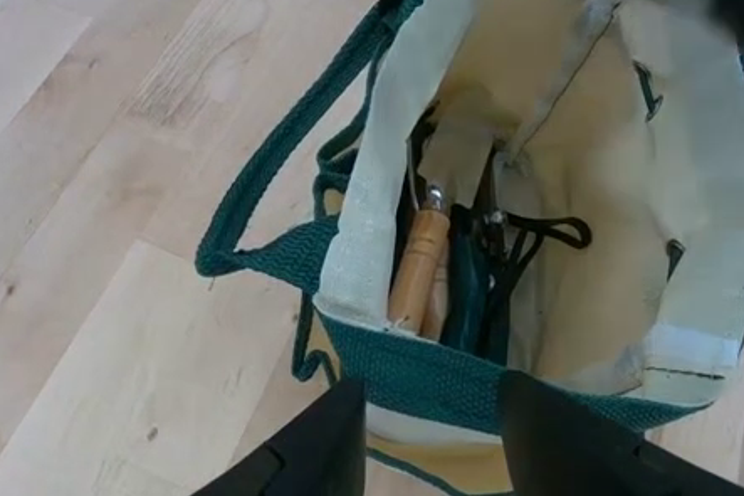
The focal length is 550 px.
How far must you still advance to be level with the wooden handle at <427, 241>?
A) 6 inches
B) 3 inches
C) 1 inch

A

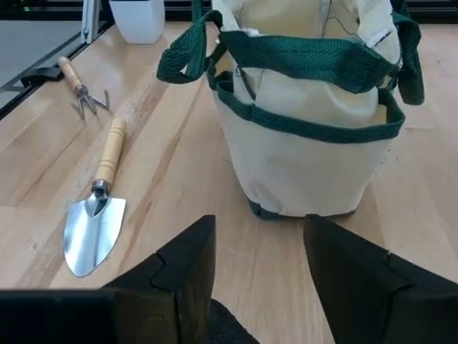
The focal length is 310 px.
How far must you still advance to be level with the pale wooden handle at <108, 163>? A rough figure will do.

7 inches

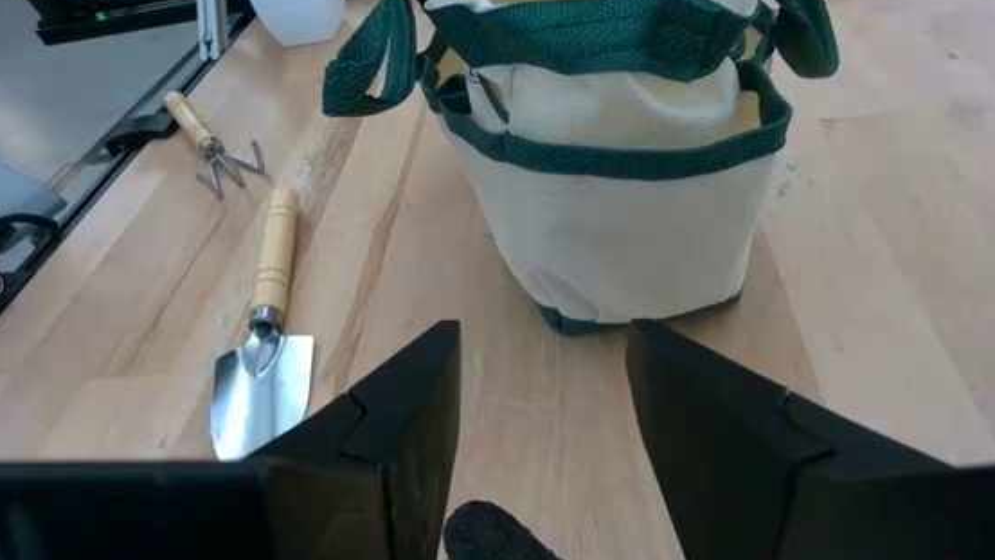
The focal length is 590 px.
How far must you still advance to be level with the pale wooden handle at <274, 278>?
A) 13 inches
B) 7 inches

B

